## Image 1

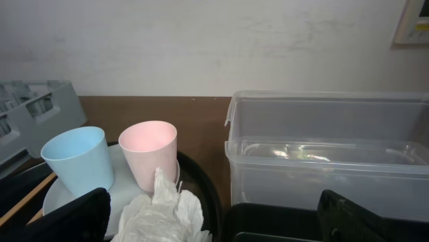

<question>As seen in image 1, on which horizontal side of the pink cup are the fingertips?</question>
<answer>Right</answer>
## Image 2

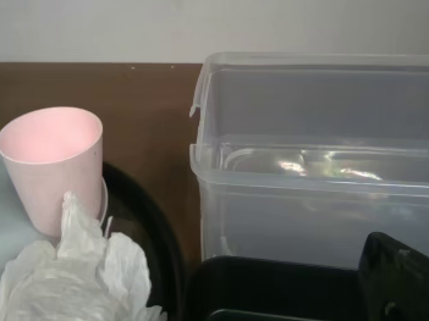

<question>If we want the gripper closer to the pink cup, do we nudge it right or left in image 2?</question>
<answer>Left</answer>
